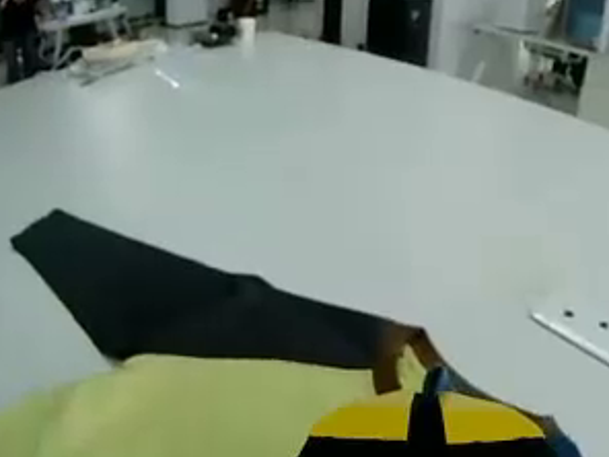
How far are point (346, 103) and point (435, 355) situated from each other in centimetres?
61.5

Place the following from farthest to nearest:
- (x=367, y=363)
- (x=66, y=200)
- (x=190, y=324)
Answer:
1. (x=66, y=200)
2. (x=190, y=324)
3. (x=367, y=363)

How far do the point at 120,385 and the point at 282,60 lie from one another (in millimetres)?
1065

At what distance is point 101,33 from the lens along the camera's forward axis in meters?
4.705

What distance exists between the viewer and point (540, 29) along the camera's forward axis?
2040mm

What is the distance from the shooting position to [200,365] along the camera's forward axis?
0.310 metres

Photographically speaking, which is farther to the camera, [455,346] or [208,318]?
[208,318]

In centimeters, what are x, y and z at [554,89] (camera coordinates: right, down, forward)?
(250.8, -145.0, 377.4)

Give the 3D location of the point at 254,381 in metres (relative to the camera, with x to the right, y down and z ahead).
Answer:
(-0.040, 0.108, 0.298)

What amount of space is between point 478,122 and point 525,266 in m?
0.425

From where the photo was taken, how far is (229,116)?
777 mm

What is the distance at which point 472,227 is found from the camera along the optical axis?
1.471 ft

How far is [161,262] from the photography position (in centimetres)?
42.2

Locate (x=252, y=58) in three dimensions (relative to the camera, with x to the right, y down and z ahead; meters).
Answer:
(-0.175, -0.489, 1.218)

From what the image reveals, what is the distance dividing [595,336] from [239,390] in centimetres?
28.7

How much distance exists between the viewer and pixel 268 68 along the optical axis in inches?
43.39

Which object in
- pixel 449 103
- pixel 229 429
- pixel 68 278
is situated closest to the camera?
pixel 229 429

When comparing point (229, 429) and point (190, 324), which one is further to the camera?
point (190, 324)

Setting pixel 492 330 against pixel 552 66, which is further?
pixel 552 66

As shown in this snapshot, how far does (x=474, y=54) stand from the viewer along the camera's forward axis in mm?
2718

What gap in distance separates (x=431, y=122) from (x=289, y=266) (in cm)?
45.2

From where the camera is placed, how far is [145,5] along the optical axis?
19.722 feet

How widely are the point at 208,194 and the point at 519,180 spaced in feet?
1.348
